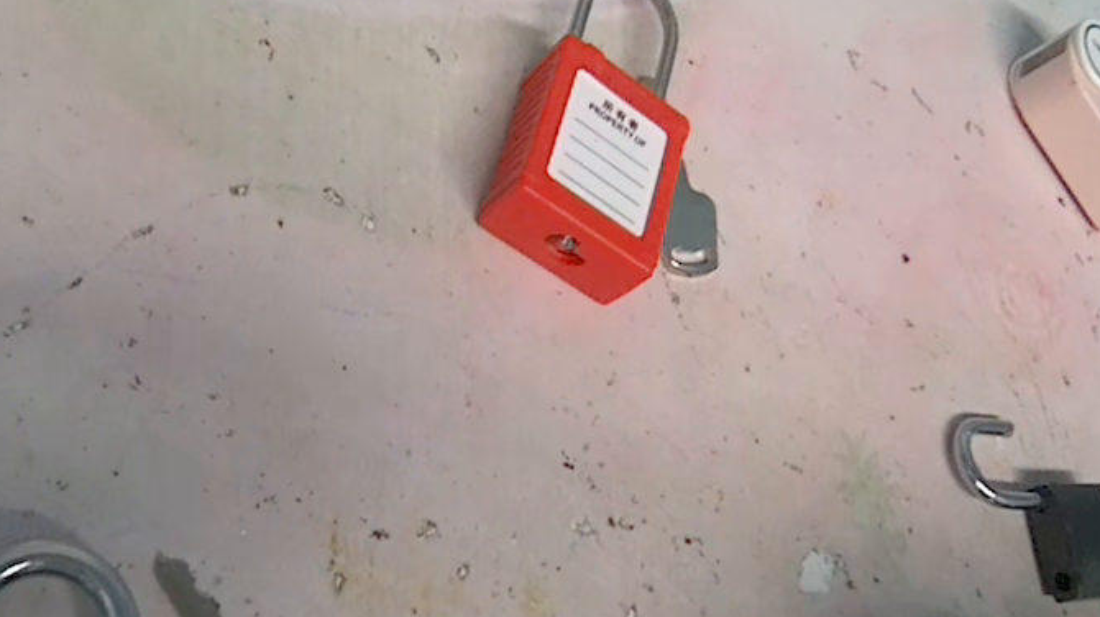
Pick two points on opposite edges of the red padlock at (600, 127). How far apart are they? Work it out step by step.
Physical size ≈ 4.2 cm
Opposite edges: (517, 99), (680, 154)
Size in the image = √((680 − 517)² + (154 − 99)²) = 172 px
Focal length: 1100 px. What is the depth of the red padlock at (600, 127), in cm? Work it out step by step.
Distance = focal length × physical size ÷ size in the image = 1100 × 4.2 ÷ 172 = 26.9 cm
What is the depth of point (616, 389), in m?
0.265
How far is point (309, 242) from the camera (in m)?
0.234
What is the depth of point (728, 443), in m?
0.278
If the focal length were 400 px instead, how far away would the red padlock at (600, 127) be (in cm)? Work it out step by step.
Distance = focal length × physical size ÷ size in the image = 400 × 4.2 ÷ 172 = 9.8 cm
